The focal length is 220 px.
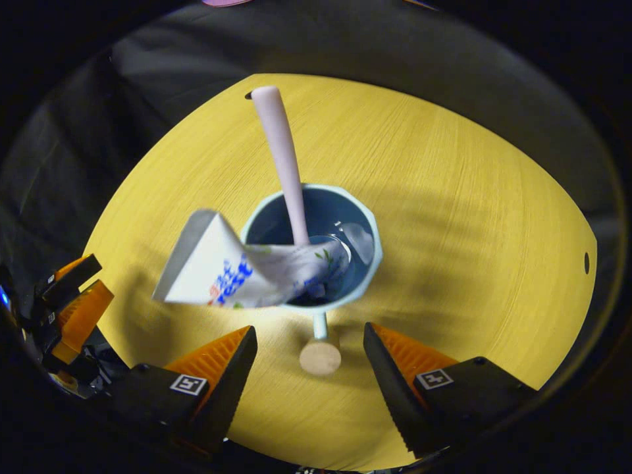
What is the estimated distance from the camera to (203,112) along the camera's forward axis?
1.128 feet

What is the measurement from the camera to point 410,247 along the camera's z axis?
0.209 meters

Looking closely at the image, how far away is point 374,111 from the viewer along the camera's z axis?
284 mm

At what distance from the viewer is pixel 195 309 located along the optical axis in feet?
0.691

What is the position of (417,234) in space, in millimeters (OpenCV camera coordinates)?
(111, -4, 213)

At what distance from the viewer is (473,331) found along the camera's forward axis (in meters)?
0.165

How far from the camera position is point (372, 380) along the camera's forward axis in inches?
6.45

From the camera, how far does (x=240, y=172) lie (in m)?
0.267

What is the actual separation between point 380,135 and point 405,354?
29.8cm

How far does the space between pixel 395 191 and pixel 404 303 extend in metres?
0.142

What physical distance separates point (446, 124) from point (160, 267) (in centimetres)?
52.1

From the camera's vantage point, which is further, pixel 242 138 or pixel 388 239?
pixel 242 138

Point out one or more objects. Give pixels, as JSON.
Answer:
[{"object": "toothbrush", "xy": [281, 158]}, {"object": "cup", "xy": [363, 217]}, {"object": "toothpaste tube", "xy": [228, 270]}]

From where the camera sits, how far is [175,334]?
0.202m

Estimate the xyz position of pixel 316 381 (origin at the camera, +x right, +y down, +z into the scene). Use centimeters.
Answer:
(0.2, 16.9, 17.0)

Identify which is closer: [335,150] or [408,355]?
[408,355]

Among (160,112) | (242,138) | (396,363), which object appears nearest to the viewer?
(396,363)

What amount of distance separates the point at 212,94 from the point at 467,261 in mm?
703
